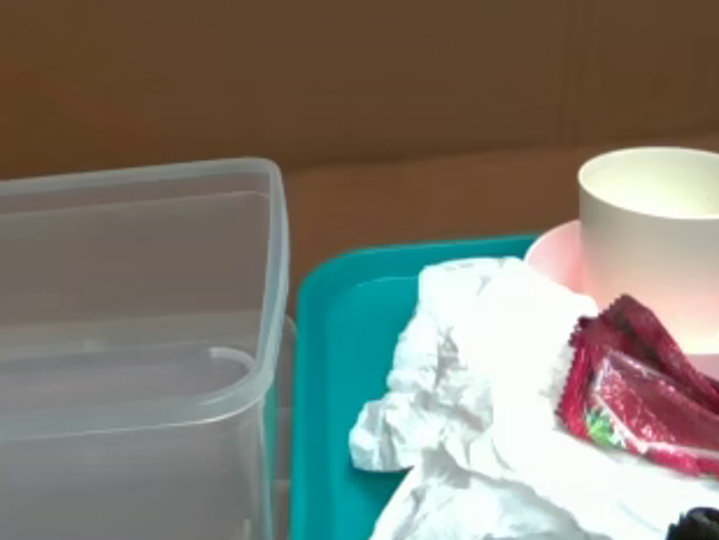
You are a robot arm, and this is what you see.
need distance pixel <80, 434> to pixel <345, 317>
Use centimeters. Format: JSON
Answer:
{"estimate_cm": 21.9}
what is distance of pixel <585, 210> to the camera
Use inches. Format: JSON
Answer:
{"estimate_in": 13.2}
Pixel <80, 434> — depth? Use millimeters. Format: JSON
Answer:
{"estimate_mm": 212}
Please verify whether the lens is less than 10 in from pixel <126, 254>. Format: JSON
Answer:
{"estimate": false}
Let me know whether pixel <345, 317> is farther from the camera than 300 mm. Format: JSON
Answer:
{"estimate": true}
